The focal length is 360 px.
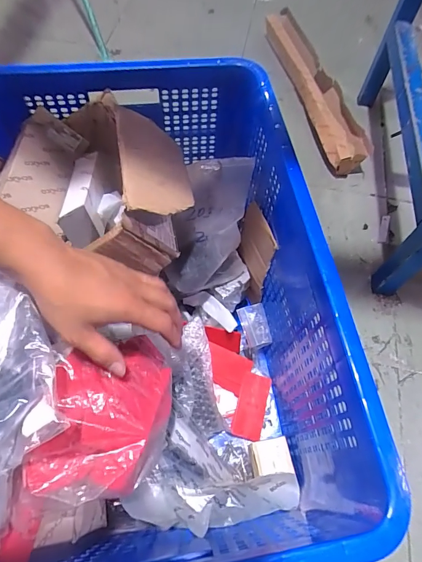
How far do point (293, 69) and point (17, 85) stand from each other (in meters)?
0.669

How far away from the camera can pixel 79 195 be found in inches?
18.50

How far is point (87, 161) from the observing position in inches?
21.05

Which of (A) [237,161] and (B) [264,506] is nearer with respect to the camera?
(B) [264,506]

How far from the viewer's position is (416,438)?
58.9 centimetres

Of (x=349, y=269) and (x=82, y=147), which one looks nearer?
(x=82, y=147)

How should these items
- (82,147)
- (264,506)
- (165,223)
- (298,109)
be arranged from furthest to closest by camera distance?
(298,109) → (82,147) → (165,223) → (264,506)

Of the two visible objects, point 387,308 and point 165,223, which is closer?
point 165,223

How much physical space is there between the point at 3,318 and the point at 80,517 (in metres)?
0.219

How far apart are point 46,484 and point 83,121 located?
488mm

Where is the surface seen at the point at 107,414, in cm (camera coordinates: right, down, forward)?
(-10.4, 13.5, 36.4)

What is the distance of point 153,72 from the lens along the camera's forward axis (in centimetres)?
51.7

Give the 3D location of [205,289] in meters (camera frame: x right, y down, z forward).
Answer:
(-0.009, 0.015, 0.606)

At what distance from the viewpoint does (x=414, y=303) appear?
713 millimetres

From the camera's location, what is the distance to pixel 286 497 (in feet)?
1.451

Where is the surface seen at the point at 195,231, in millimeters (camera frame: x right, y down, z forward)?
(-24, -75, 550)

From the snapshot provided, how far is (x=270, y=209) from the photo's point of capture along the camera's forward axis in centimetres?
51.7

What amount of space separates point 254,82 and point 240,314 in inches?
14.10

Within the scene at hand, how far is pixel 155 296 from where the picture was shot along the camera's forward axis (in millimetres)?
394

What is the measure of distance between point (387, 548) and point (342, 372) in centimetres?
25.4

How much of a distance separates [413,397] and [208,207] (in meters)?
0.481

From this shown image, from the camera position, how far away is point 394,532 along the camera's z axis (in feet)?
0.868

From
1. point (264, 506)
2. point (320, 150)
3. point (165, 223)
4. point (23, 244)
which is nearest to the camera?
point (23, 244)
